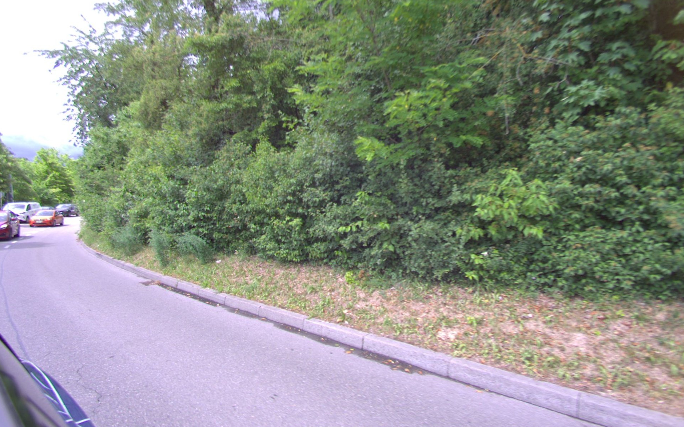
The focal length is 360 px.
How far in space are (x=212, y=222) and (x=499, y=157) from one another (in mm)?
6237

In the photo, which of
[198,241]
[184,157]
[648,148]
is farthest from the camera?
[184,157]

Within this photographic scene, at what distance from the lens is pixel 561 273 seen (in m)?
3.86

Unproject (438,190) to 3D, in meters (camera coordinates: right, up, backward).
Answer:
(1.23, 0.28, -4.55)

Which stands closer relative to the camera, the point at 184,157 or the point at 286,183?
the point at 286,183

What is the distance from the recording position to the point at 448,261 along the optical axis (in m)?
4.43

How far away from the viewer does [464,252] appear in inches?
170

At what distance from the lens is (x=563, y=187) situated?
3746mm

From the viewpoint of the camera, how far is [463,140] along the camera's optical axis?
451 centimetres

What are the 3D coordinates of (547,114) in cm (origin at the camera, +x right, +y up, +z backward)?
(245, 115, -430)

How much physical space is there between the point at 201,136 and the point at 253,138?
4.21 feet

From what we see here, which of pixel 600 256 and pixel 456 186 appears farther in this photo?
pixel 456 186

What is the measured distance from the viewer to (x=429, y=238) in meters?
4.50

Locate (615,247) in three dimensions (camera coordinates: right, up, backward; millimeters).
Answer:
(2626, -323, -3474)

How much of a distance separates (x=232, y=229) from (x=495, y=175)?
5.66m

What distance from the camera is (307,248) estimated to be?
6.21m

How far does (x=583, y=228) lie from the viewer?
387cm

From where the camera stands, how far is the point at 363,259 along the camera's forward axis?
213 inches

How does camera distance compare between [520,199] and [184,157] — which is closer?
[520,199]

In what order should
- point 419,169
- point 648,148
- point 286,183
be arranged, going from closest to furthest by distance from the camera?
point 648,148
point 419,169
point 286,183

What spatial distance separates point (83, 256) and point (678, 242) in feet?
54.5

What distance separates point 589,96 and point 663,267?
180cm

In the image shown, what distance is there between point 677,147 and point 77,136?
1114 inches
